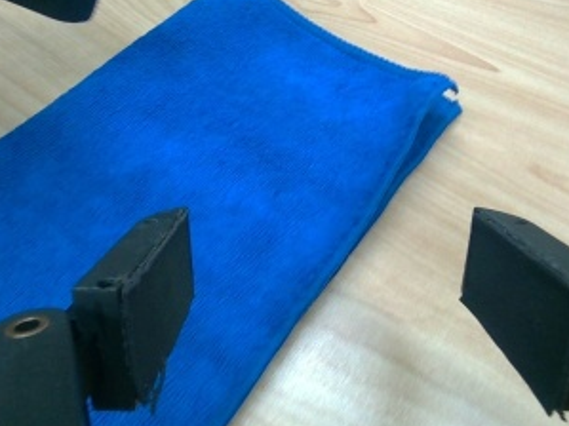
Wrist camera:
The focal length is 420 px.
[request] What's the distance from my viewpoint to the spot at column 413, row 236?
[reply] about 159 mm
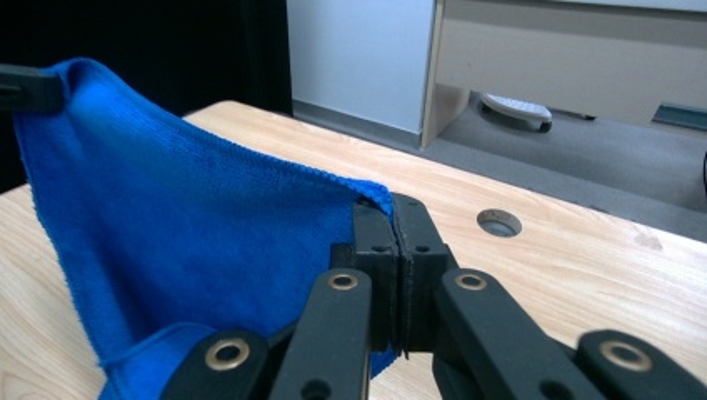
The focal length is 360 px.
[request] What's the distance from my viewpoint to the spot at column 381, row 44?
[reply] about 1550 mm
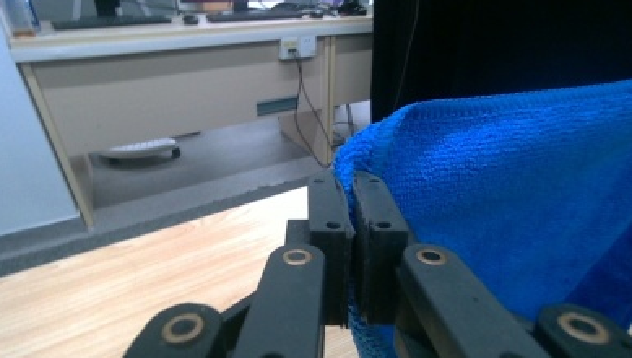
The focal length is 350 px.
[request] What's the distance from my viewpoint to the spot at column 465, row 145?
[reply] about 127 mm
